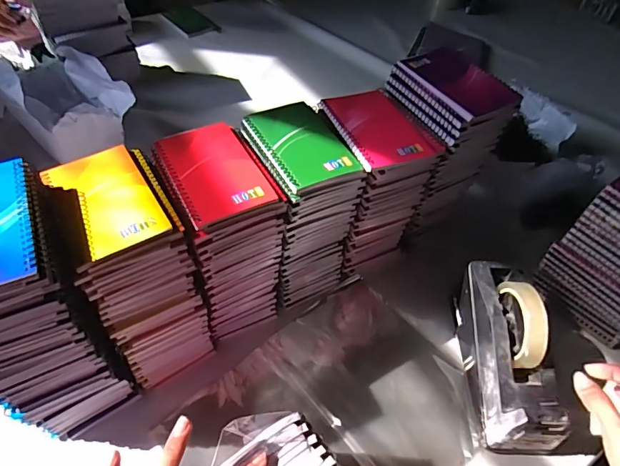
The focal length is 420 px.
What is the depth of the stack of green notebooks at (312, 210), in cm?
53.4
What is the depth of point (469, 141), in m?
0.533
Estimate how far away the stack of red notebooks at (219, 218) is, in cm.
49.8
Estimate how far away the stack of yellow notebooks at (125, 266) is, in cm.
45.6
